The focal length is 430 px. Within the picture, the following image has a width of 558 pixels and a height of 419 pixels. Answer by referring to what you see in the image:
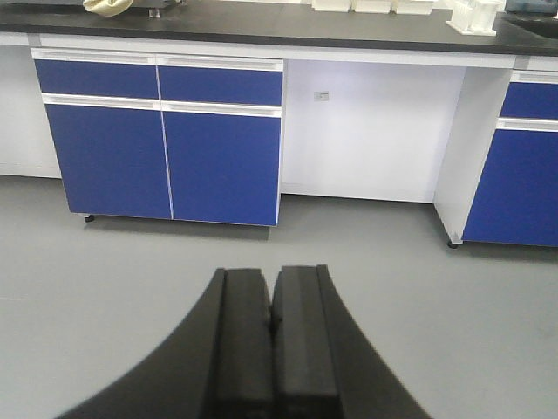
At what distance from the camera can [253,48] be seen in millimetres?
1245

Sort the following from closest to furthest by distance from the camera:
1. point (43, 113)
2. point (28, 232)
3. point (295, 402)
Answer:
1. point (295, 402)
2. point (28, 232)
3. point (43, 113)

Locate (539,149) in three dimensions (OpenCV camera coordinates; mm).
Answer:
(823, -129, 1331)

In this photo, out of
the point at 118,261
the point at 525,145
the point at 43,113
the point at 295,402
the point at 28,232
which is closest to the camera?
the point at 295,402

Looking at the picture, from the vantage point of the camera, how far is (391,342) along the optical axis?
3.998 ft

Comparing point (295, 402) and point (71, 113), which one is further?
point (71, 113)

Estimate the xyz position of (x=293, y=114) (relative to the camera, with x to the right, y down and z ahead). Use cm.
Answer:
(9.3, -30.4, 170.2)

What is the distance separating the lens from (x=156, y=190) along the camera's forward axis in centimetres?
152.7

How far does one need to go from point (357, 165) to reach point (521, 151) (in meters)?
0.61

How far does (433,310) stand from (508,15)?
3.837ft

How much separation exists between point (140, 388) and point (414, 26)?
1516mm

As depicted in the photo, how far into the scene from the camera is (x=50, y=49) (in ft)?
4.28

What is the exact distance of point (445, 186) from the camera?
1.70 metres

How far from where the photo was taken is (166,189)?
152.2 centimetres

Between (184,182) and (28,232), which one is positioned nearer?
(184,182)

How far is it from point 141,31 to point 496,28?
44.31 inches

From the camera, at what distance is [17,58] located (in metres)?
1.65

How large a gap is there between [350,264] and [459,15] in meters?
0.88

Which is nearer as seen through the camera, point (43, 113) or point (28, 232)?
point (28, 232)

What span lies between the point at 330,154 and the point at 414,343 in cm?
81.7

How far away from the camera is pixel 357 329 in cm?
8.9

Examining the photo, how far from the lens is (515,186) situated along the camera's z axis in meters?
1.40

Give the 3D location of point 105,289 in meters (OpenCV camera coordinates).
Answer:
(-0.518, 0.307, 1.365)
